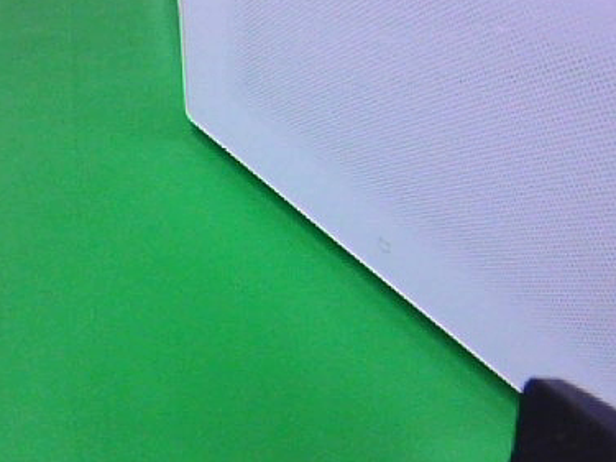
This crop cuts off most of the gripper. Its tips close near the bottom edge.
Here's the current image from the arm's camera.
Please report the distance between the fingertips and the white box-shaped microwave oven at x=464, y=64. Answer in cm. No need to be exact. I estimate 25 cm.
